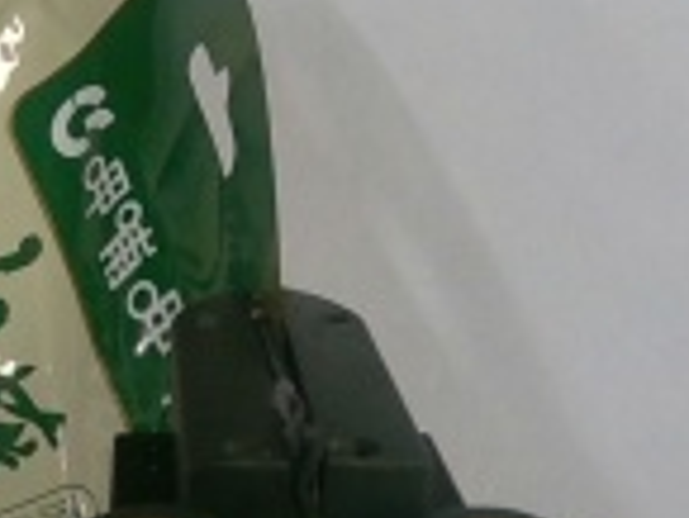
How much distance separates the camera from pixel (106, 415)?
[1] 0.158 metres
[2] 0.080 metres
[1] 0.158 metres

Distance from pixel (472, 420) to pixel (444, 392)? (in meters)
0.006 metres

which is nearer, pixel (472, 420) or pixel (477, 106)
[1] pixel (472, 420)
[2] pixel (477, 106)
[1] pixel (472, 420)

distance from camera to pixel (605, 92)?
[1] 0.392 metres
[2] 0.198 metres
[2] 0.198 metres

